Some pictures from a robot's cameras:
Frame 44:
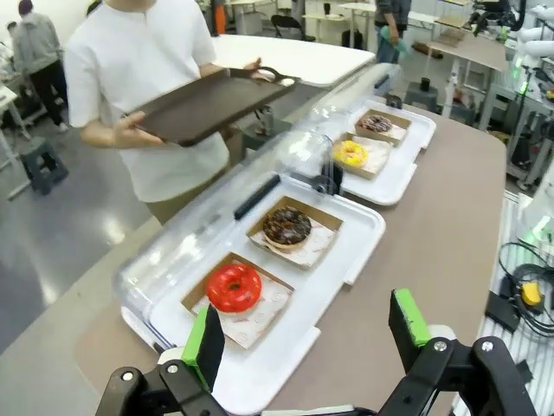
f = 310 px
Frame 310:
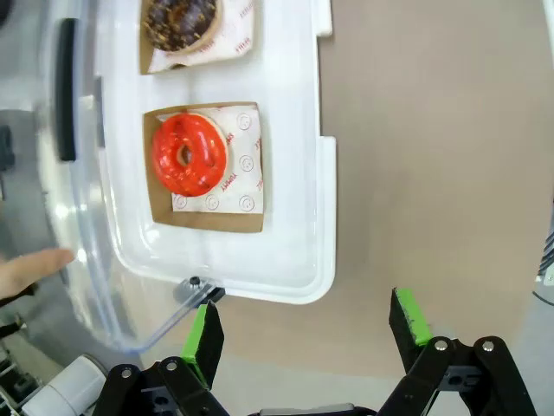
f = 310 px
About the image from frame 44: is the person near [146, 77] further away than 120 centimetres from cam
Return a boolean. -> false
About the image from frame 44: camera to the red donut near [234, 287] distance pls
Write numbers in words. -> fifty centimetres
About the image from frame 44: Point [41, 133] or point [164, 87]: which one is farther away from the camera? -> point [41, 133]
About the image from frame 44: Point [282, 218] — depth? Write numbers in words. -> sixty centimetres
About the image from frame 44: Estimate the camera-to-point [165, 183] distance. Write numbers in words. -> eighty-eight centimetres
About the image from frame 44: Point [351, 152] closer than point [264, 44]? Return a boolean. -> true
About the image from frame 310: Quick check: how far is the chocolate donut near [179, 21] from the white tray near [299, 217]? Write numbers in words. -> twenty-five centimetres
